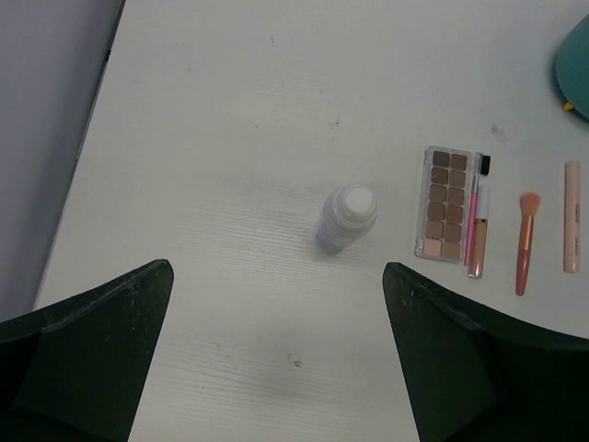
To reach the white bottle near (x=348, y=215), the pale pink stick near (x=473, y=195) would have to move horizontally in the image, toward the left.
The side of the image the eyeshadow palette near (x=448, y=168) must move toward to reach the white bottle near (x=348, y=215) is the left.
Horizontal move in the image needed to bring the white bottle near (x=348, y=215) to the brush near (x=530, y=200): right.
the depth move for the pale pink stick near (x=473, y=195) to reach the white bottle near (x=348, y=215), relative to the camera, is closer
